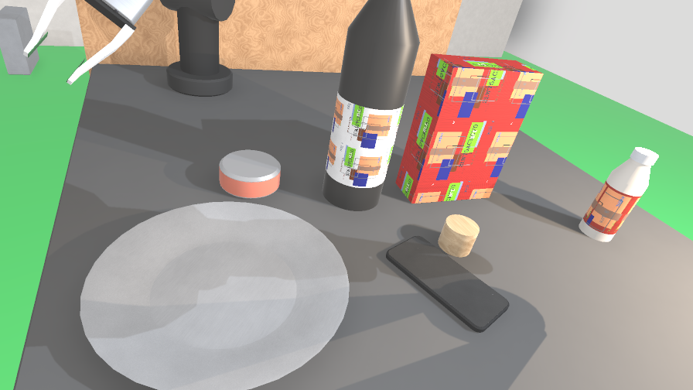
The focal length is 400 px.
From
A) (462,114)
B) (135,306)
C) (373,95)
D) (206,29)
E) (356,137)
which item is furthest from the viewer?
(206,29)

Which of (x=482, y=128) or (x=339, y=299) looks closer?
(x=339, y=299)

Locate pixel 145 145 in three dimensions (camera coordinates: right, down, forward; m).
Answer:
(-0.314, -0.078, 0.628)

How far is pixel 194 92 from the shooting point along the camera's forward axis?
80.4cm

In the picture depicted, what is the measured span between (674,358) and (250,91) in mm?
827

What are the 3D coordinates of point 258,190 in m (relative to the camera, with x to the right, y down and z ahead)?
(-0.120, -0.006, 0.549)

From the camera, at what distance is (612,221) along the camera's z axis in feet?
1.952

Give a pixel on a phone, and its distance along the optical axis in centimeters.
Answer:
(448, 283), 47.1 centimeters

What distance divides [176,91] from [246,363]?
25.37 inches

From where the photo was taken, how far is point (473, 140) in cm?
58.2

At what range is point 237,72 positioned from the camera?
96.8 centimetres

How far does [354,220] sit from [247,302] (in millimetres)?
201

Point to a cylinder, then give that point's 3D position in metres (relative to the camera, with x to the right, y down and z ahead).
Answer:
[458, 235], at (0.142, 0.052, 0.510)

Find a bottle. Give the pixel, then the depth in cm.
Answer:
(619,196), 57.6 cm

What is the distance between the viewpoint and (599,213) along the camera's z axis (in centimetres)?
60.1

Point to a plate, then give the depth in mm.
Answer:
[214, 297], 404 mm

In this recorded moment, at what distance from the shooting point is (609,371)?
1.361 ft

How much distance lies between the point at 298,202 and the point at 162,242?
0.624 feet

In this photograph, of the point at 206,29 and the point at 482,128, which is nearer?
the point at 482,128

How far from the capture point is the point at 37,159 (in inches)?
75.14

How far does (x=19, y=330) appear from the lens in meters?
1.201
